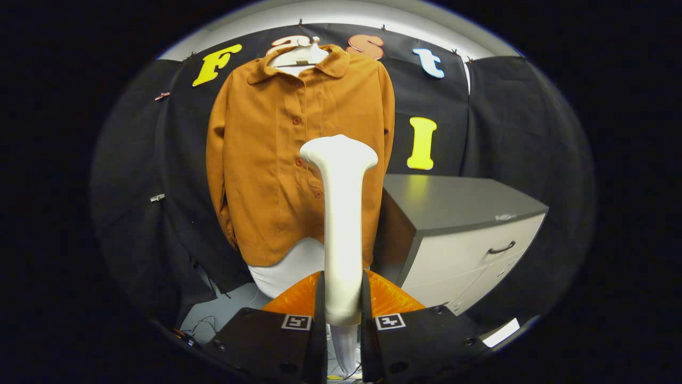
Which is the closer of the two, the grey cabinet seen at <468, 223> or pixel <244, 181>?
Looks like the grey cabinet seen at <468, 223>.
Which is the closer of the two, the white form seen at <287, 266> or pixel <221, 181>?
Looks like pixel <221, 181>.
Which is the closer of the two, pixel <315, 303> or the orange shirt seen at <276, 154>?
Looks like pixel <315, 303>.
